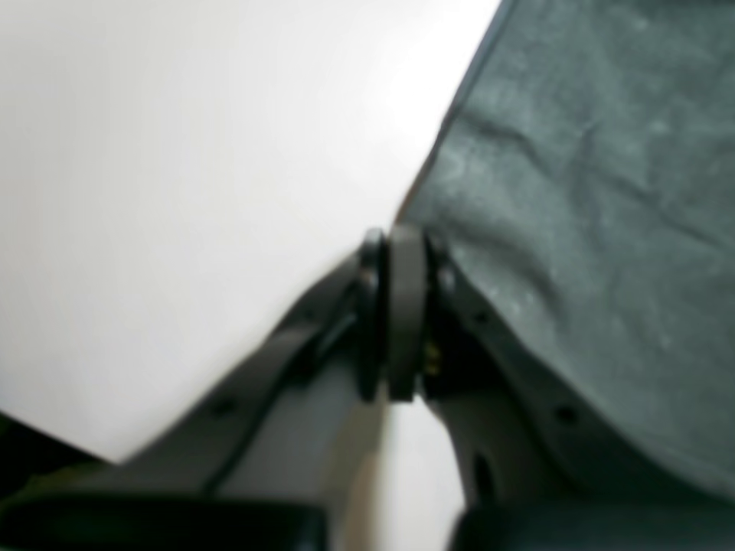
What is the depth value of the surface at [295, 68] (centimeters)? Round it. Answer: 11 cm
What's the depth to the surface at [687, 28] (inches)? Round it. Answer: 5 in
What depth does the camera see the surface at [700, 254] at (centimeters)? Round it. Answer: 13 cm
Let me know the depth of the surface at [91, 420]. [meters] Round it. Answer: 0.11 m
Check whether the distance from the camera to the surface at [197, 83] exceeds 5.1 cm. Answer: yes
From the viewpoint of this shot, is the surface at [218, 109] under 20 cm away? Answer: yes
